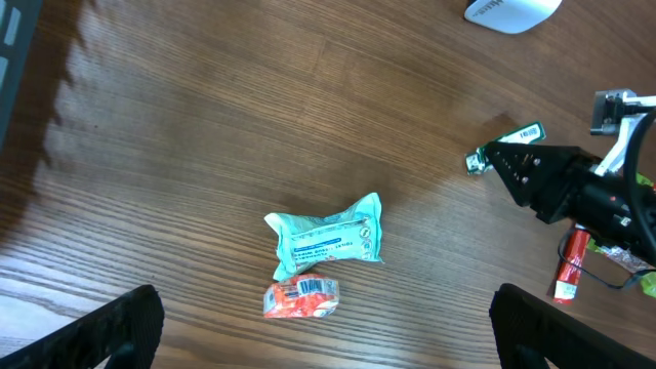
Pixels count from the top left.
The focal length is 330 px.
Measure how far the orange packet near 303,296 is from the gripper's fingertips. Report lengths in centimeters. roughly 24.8 cm
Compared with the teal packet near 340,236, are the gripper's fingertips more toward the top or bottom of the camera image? bottom
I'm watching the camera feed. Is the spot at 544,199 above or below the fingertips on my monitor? above
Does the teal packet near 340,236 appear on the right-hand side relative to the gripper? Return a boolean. true
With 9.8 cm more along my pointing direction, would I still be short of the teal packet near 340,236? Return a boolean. true
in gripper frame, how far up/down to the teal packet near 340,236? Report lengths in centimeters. 12.2 cm down
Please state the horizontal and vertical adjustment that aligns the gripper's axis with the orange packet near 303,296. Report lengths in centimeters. 2.5 cm left, then 17.2 cm down
